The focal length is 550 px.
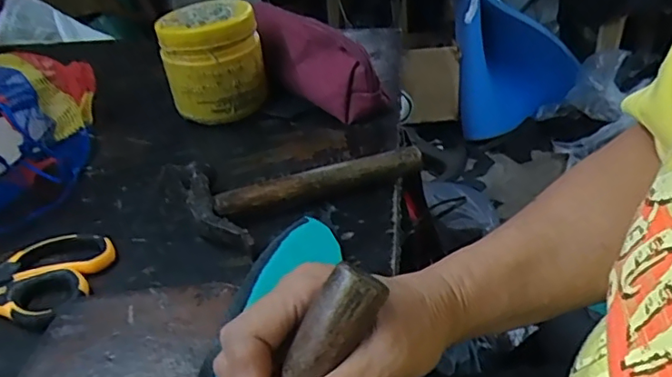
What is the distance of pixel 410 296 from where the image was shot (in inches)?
10.39

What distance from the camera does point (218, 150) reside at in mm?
521

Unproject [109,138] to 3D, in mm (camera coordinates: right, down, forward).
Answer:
(-230, -51, 564)

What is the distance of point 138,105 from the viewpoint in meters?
0.65

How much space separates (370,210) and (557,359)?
0.609ft

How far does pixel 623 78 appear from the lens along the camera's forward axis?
5.155 feet

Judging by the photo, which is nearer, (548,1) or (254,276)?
(254,276)

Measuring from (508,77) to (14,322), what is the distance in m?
1.59

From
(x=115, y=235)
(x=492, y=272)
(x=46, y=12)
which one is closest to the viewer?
(x=492, y=272)

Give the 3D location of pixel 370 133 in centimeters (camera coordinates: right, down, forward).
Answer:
(3.2, -5.0, 51.3)

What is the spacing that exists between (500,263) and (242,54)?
0.33 metres

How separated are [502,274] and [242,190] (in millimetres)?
212

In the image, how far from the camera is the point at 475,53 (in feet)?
5.44

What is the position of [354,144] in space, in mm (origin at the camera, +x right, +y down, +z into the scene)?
(17, -39, 502)

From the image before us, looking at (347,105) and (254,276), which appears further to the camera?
(347,105)

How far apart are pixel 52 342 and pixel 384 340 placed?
0.21 metres

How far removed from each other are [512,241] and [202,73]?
0.33 metres

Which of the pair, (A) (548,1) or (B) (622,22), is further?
(A) (548,1)

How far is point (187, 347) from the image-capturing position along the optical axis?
0.32 metres

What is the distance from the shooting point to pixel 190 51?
0.51 metres

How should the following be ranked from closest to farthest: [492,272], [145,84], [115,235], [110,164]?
[492,272], [115,235], [110,164], [145,84]

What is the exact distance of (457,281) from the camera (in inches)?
11.34

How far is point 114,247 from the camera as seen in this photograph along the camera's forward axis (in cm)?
41.3
